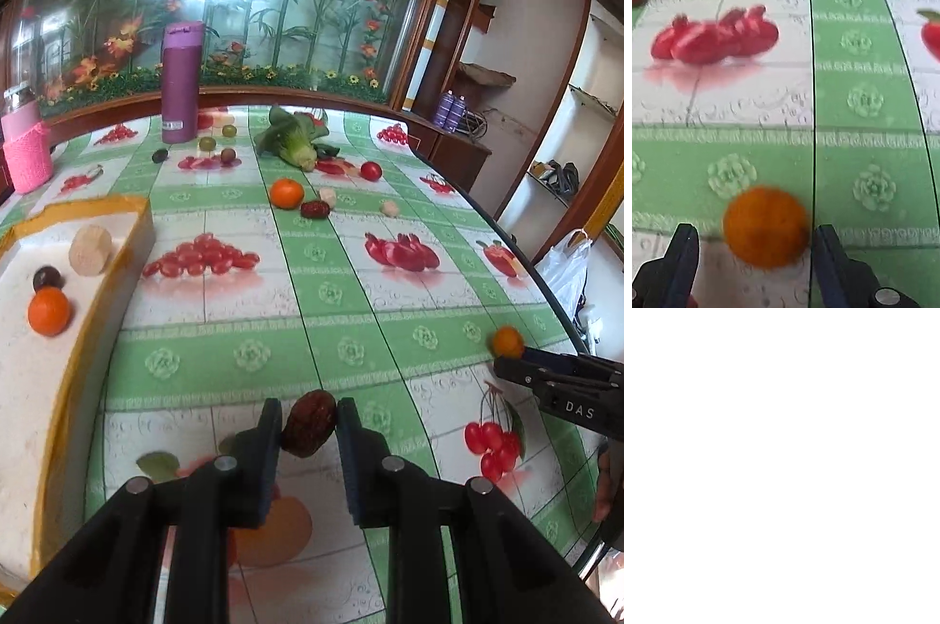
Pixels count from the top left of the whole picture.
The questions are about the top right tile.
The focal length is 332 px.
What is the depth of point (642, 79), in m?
0.201
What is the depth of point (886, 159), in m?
0.150
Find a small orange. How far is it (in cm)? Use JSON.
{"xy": [765, 227], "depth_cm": 12.0}
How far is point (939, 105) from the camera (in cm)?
16.2
